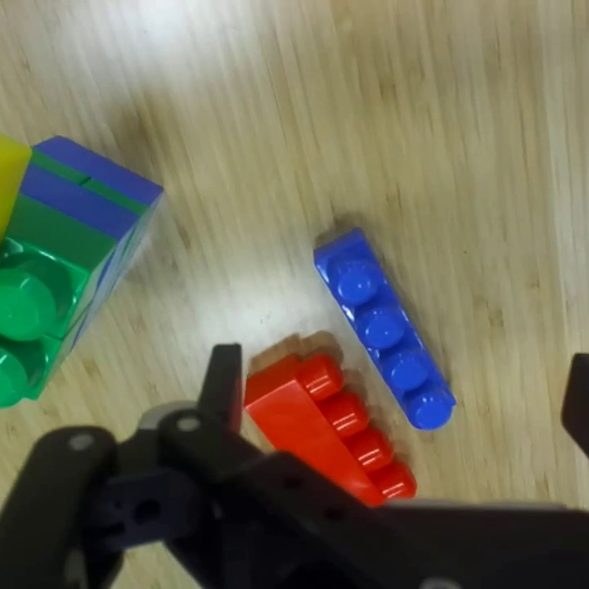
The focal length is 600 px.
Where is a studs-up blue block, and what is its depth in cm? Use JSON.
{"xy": [345, 260], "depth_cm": 32.3}
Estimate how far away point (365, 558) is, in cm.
7.3
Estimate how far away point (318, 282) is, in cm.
36.1
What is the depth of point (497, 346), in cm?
37.8
